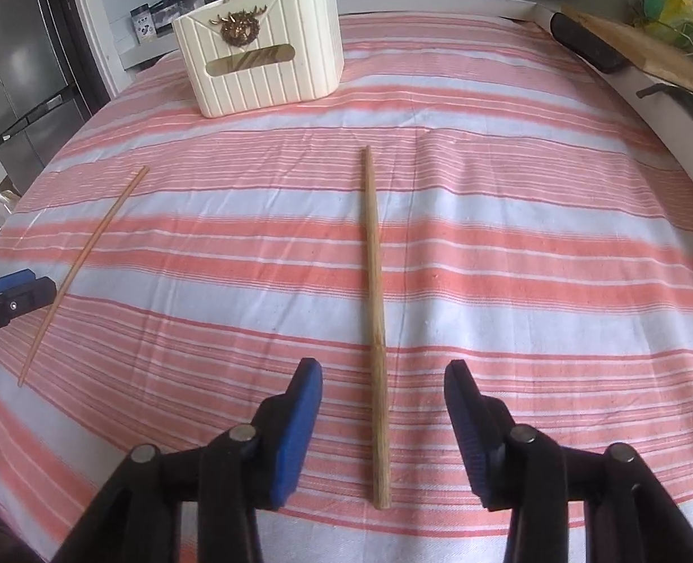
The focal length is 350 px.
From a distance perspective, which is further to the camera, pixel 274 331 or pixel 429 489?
pixel 274 331

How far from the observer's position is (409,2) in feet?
1.728

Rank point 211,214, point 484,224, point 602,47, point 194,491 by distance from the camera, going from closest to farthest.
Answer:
point 194,491
point 484,224
point 211,214
point 602,47

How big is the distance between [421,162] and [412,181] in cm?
2.2

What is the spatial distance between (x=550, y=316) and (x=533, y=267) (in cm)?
3.2

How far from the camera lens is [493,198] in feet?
0.675

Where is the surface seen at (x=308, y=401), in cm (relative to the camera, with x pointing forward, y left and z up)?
(9.8, 1.2, -3.5)

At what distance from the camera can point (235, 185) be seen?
24.9cm

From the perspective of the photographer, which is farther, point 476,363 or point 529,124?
point 529,124

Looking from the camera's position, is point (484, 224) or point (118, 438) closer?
point (118, 438)

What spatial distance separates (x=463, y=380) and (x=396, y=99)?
28.2 cm

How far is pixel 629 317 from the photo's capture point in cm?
14.3

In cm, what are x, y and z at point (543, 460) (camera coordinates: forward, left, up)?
(6.1, -4.3, -4.1)

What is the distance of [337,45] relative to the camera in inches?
12.57

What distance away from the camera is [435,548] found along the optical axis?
3.99 inches

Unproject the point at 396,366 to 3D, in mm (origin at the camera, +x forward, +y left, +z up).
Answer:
(154, -22, -39)

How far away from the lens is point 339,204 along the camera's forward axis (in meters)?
0.221

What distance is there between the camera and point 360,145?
0.259 metres

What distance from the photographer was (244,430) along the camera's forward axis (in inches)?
3.07

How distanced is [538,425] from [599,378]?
4.1 centimetres

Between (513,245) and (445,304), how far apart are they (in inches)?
2.32

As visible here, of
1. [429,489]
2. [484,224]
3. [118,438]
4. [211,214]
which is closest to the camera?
[429,489]

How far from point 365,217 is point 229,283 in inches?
3.61
